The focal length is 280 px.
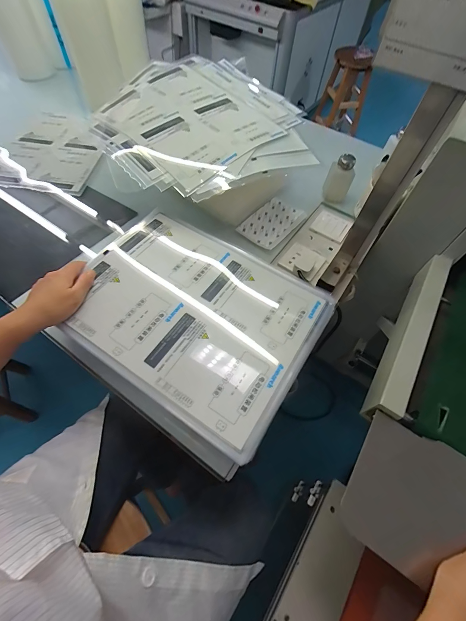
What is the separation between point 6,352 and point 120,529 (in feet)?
1.20

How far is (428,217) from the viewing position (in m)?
0.72

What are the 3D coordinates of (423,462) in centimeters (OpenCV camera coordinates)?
(29.1, 23.2, 43.0)

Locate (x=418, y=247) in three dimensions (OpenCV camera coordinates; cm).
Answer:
(50.6, -17.2, 76.7)

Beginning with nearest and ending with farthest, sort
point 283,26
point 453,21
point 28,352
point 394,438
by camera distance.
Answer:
1. point 453,21
2. point 394,438
3. point 28,352
4. point 283,26

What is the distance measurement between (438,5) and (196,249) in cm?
43.5

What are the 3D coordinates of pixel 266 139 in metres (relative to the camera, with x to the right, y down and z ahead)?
(0.069, -0.349, 0.577)

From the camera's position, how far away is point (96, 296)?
1.496ft

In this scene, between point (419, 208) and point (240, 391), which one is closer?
point (240, 391)

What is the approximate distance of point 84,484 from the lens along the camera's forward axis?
0.42 meters

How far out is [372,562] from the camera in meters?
0.46

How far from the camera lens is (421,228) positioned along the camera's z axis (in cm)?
74.2

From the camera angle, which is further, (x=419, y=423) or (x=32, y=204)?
(x=32, y=204)

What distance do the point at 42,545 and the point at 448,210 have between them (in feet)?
3.11

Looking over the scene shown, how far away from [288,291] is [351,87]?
2.56 metres

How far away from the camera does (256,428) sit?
1.194ft

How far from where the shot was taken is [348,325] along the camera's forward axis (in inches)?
37.41

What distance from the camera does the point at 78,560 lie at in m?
0.27

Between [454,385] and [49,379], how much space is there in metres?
1.46

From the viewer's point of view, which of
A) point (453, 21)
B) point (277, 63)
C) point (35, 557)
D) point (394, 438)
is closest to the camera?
point (35, 557)

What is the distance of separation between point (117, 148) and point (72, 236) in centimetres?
142.7

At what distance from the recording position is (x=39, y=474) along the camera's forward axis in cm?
45.8

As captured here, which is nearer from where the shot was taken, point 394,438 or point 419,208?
point 394,438
